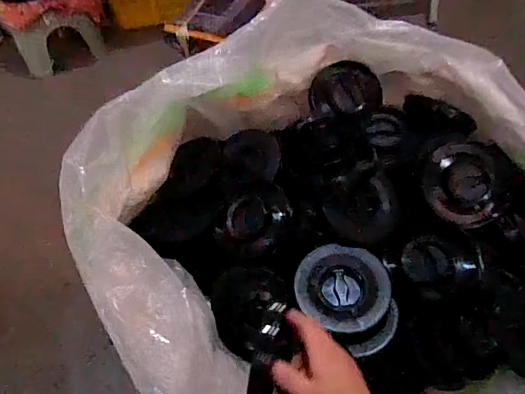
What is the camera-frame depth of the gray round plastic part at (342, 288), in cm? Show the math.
Opposite edges: (293, 288), (391, 288)
True span parallel to the image plane ≈ 13.6 cm
Apparent span = 391 − 293 = 98 px
Focal length ≈ 410 px
Distance = focal length × true span / apparent span = 410 × 13.6 / 98 = 56.9 cm
